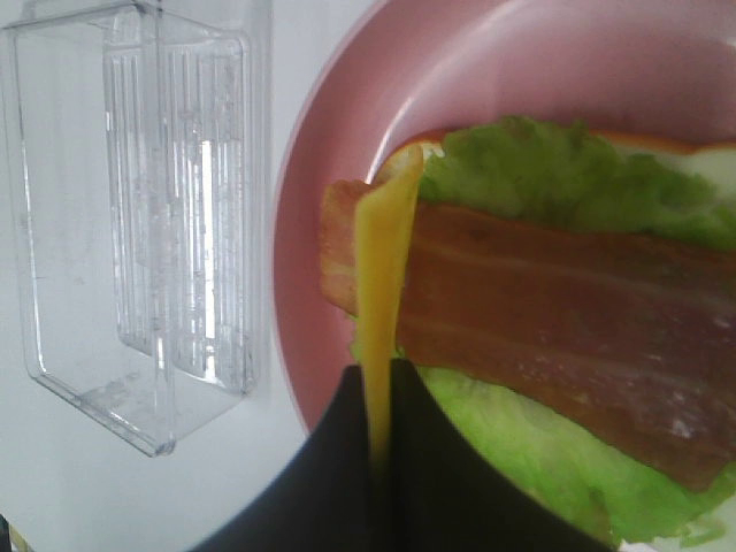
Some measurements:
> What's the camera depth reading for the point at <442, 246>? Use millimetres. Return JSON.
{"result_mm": 161}
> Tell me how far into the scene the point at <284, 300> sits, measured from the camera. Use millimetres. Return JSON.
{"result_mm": 212}
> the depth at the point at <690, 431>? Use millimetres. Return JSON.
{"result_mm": 125}
